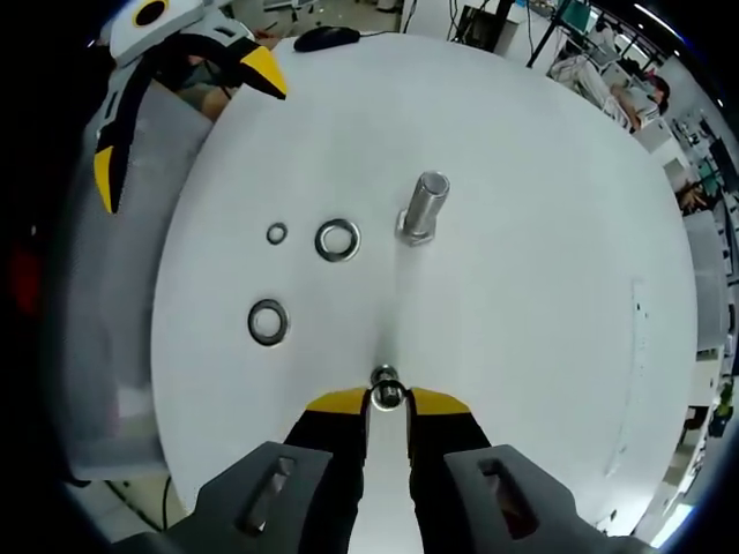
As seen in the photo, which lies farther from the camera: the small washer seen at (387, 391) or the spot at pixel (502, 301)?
the spot at pixel (502, 301)
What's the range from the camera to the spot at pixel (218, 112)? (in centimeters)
roughly 21.7 cm
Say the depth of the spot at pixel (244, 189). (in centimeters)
roughly 19.3 cm
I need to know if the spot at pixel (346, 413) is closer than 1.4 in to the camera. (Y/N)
N
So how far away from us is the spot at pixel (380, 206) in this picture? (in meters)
roughly 0.193 m
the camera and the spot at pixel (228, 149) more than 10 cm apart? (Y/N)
Y
